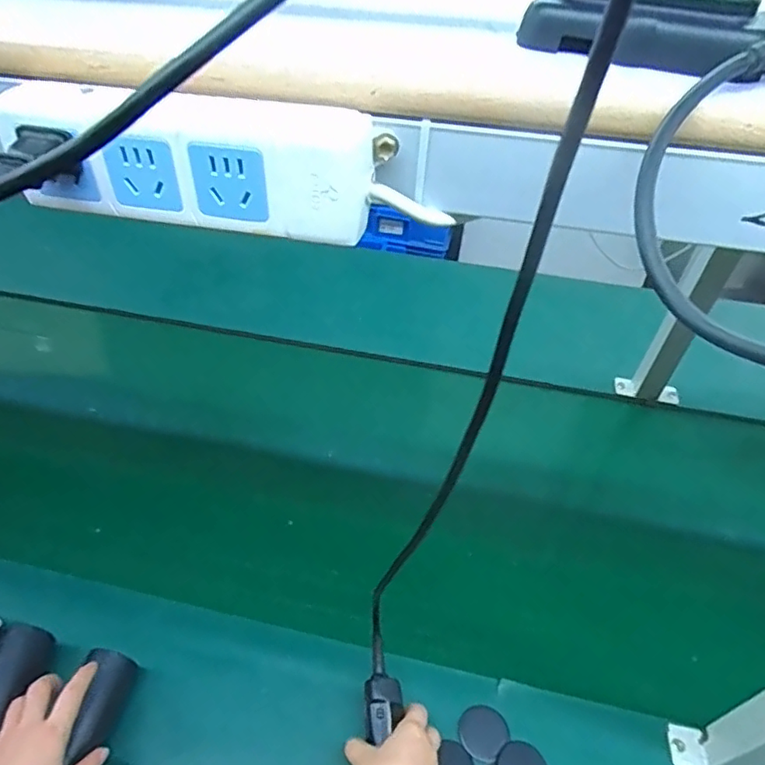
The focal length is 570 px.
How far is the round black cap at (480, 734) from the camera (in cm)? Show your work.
Endpoints: (484, 705), (484, 763)
Physical span ≈ 6.2 cm
Span in the image = 763 - 705 = 58 px
Distance from the camera = focal length · physical span / span in the image = 570 · 6.2 / 58 = 60.9 cm
